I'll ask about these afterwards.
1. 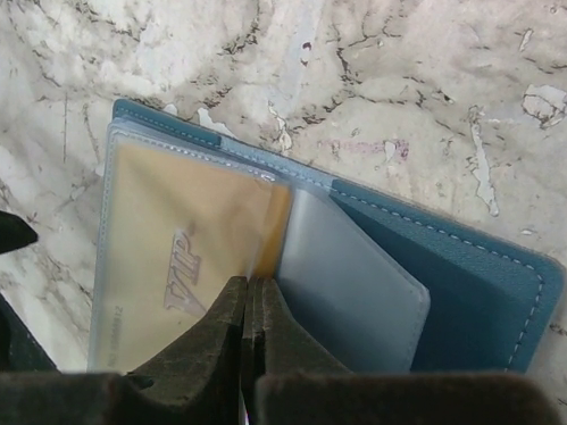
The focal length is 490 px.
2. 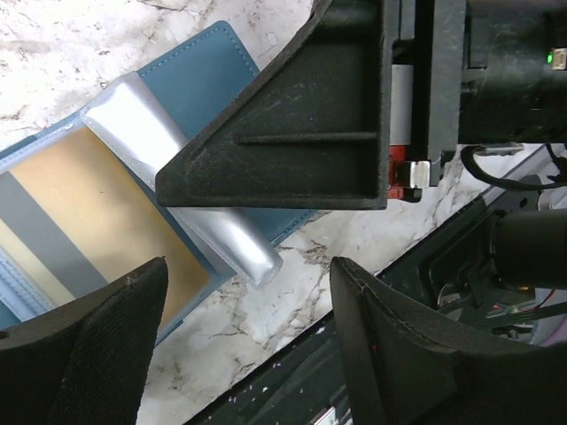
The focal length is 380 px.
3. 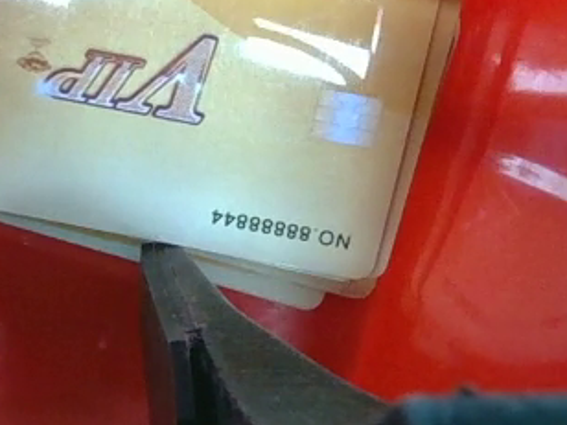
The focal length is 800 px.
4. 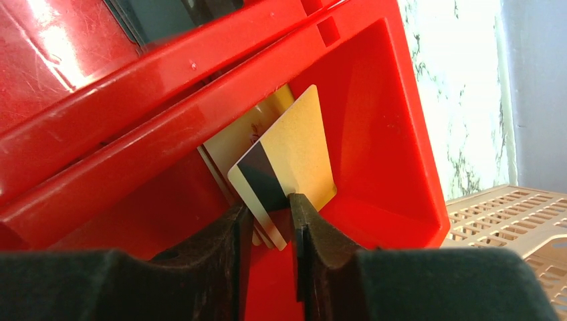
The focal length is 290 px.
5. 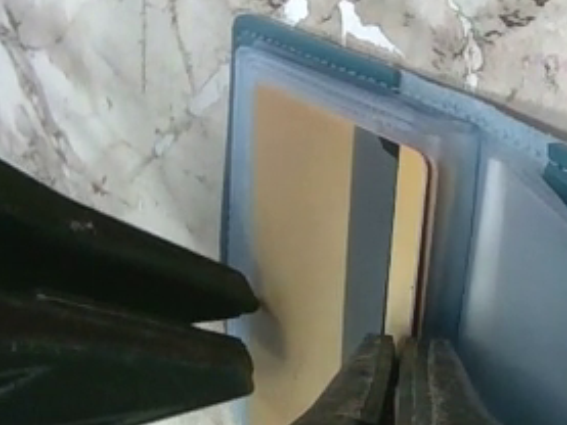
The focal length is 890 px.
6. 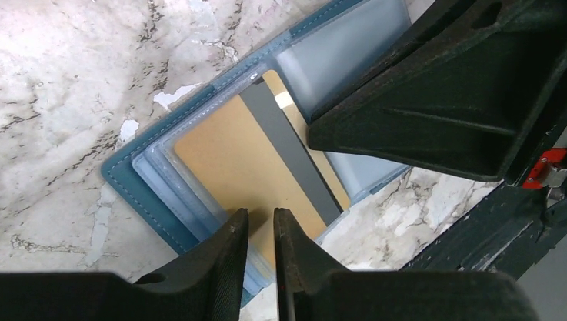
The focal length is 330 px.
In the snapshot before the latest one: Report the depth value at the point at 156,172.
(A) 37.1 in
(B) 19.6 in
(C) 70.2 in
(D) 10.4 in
(D)
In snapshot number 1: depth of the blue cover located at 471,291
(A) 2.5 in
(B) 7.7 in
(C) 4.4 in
(C)
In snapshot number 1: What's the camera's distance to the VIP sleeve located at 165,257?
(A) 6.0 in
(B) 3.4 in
(A)
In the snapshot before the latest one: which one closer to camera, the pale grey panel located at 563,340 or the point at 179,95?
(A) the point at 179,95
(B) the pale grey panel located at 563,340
(B)
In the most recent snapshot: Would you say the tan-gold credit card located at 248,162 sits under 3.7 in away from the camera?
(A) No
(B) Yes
(A)
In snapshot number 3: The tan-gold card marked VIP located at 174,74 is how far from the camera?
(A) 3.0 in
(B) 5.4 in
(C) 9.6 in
(B)
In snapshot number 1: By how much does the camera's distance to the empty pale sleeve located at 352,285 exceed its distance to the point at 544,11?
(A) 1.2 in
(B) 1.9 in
(A)
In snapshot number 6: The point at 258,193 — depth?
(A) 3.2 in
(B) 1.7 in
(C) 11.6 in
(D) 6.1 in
(D)
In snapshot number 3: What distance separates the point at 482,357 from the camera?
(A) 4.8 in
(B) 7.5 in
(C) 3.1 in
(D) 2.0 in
(A)
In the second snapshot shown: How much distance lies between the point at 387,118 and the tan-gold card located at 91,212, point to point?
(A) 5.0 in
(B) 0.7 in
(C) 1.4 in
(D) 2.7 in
(A)
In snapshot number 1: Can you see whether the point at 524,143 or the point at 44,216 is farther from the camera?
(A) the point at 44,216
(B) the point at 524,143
(A)
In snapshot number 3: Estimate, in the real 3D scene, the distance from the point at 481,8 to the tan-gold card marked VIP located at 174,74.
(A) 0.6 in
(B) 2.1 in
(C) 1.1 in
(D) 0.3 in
(B)
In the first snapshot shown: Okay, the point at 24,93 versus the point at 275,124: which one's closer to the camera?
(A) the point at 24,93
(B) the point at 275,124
(B)
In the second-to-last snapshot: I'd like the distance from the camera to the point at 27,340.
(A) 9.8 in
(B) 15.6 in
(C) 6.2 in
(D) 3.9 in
(C)
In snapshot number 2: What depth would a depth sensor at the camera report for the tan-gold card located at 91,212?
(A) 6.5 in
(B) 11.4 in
(A)
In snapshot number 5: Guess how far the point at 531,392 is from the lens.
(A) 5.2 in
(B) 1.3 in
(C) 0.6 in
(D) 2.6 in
(A)
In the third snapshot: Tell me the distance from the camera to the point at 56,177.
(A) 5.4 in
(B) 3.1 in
(A)
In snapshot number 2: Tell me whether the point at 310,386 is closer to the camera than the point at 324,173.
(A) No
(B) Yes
(A)
